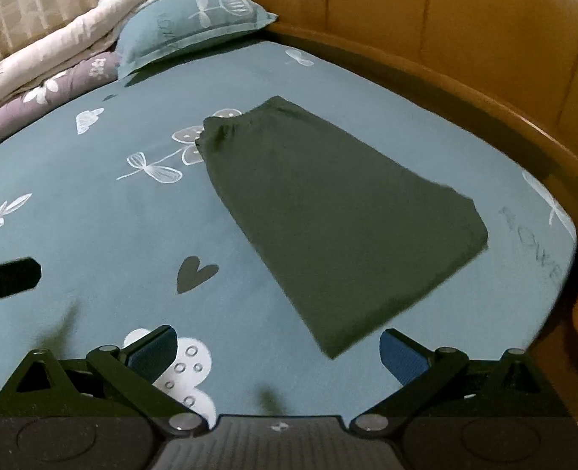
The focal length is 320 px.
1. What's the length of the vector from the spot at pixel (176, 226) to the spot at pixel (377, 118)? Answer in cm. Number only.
31.9
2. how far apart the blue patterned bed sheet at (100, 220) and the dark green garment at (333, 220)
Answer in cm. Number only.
26.2
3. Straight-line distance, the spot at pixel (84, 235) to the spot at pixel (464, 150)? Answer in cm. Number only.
49.2
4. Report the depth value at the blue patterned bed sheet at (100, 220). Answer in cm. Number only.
32.0
